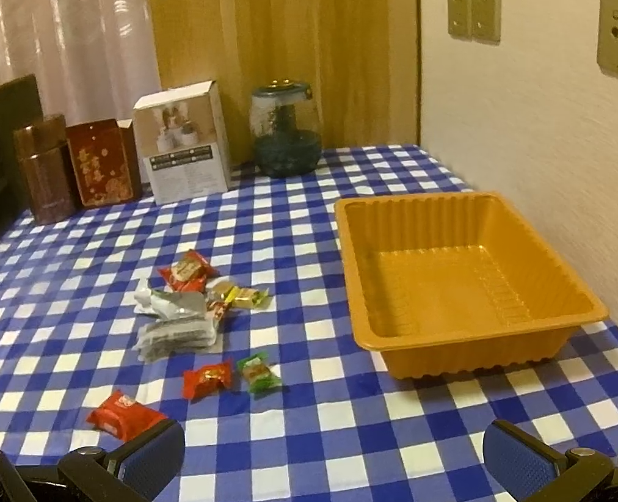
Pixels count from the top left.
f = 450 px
Is pixel 544,354 or is pixel 11,344 the farther one from the camera?
1. pixel 11,344 2. pixel 544,354
1
From this vantage point, how far off is pixel 247,451?
1. 31.6 centimeters 2. 15.5 centimeters
1
how far is pixel 544,354 from pixel 247,451 in real life
1. 25.9 centimeters 2. 106.5 centimeters 3. 52.6 centimeters
1
Depth reading at pixel 95,434?
1. 6.6 centimeters 2. 34.0 centimeters 3. 19.7 centimeters 4. 11.4 centimeters
2
From this vantage point, how far off is pixel 398,281?
1. 21.8 centimeters 2. 49.6 centimeters 3. 32.9 centimeters
2
Give the range difference of pixel 306,158 relative to pixel 28,282.
1. 21.4 centimeters 2. 13.6 centimeters 3. 33.6 centimeters
1
